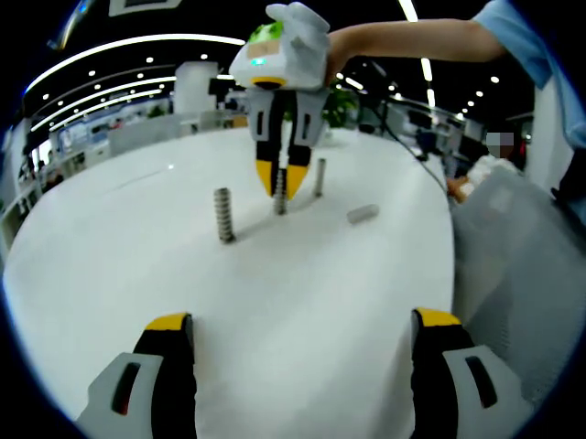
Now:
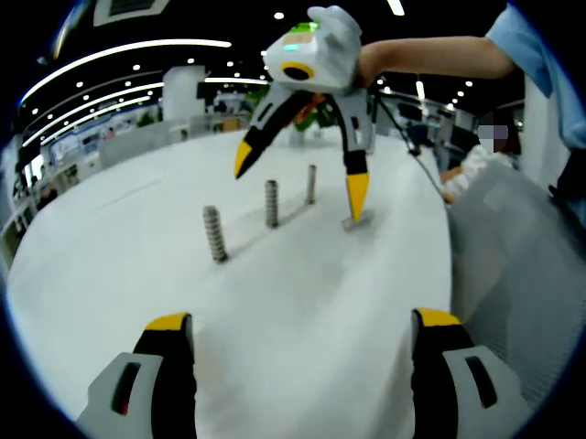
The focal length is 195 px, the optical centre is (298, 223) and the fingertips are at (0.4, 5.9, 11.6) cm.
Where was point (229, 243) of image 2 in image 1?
[237, 225]
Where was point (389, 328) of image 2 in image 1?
[390, 325]
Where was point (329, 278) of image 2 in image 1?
[333, 271]
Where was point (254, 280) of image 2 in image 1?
[259, 263]
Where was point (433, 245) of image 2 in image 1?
[436, 244]
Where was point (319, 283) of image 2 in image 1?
[322, 276]
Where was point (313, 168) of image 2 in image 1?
[323, 162]
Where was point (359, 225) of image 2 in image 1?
[364, 219]
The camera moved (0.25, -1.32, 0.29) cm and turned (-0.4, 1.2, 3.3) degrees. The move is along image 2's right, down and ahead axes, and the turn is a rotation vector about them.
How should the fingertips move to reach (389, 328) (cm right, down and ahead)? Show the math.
Match in image 1: (390, 325)
Lens distortion: too large to triangulate
Depth by eye ≈ 12.6 cm
Right of the camera ≈ 7.2 cm
Down from the camera ≈ 8.4 cm
Offset = (right, down, depth) - fingertips = (7.2, 8.4, 12.6) - (0.4, 5.9, 11.6) = (6.8, 2.5, 1.0) cm
Is that point where the fingertips would close? no
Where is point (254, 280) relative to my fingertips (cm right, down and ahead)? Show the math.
Match in image 1: (259, 263)
Lens distortion: small
Without the rotation = (259, 263) rotated by (0.4, -1.2, -3.3) degrees = (257, 264)
Parallax in y = 264 - 280 = -16 px
Pixels from centre = 264 - 223 = 41 px
Depth = (focal length × move down - pixels from centre × move ahead) / parallax = (195 × (-1.32) - 41 × 0.29) / (-16) = (-257.4 - 11.89) / (-16) = -269.29 / (-16) = 16.8 cm
Right of the camera ≈ -4.0 cm
Down from the camera ≈ 5.1 cm
Offset = (right, down, depth) - fingertips = (-4.0, 5.1, 16.8) - (0.4, 5.9, 11.6) = (-4.4, -0.8, 5.2) cm
Is that point where the fingertips would close? no
